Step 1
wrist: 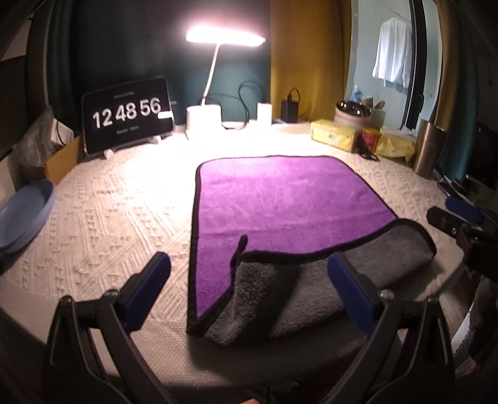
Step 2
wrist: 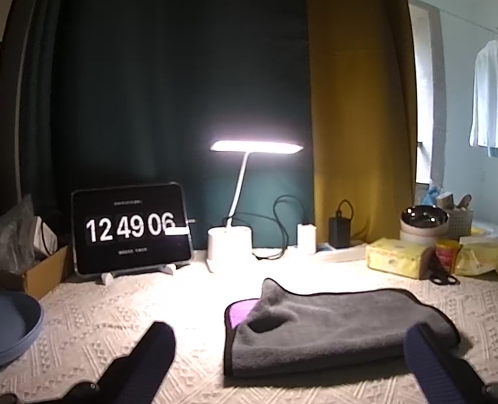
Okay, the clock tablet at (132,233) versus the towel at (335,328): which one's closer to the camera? the towel
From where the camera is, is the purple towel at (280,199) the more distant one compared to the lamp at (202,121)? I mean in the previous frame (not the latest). no
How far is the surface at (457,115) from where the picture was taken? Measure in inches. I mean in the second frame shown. 82.5 inches
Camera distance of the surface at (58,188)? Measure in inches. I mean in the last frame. 24.9 inches
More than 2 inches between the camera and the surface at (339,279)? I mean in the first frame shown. yes
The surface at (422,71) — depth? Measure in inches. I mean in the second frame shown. 85.5 inches
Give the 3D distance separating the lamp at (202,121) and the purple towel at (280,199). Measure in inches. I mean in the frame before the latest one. 12.8 inches
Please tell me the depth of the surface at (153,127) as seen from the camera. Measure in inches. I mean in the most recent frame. 25.8 inches
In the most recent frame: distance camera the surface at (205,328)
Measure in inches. 15.6 inches
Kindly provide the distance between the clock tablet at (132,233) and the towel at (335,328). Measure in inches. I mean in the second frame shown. 17.1 inches
